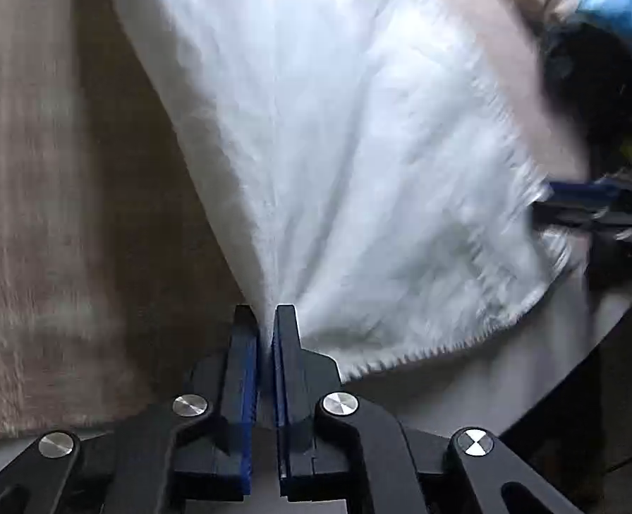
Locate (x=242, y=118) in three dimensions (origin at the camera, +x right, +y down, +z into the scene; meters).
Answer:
(-0.021, -0.041, 0.123)

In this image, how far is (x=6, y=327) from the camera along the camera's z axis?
10.6 centimetres

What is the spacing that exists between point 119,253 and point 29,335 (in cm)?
4.0

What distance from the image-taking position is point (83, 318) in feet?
0.391

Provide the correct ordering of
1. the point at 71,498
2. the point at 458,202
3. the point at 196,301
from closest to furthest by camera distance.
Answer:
the point at 71,498 → the point at 196,301 → the point at 458,202

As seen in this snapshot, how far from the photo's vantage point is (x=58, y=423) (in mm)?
110

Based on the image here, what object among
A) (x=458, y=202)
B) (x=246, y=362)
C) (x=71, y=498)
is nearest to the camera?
(x=71, y=498)

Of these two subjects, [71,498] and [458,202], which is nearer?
[71,498]

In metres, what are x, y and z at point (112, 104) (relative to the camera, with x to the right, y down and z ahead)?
(-0.071, -0.053, 0.134)

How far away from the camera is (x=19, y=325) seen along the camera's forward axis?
10.8 centimetres

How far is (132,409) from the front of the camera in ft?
0.400

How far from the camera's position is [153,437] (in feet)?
0.223

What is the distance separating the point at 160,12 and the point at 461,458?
5.54 inches

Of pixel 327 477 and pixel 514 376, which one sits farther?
pixel 514 376

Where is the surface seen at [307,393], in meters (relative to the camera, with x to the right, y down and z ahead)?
(-0.001, 0.028, 0.086)

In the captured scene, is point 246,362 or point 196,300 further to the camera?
point 196,300

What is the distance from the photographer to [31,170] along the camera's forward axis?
0.115 metres

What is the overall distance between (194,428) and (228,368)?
1.9 centimetres

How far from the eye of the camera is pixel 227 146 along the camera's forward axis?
112mm

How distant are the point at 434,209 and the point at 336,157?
0.179 feet

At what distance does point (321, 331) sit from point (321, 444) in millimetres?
59

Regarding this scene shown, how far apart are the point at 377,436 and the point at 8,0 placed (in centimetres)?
18.8

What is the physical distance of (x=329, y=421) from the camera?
7.7 centimetres
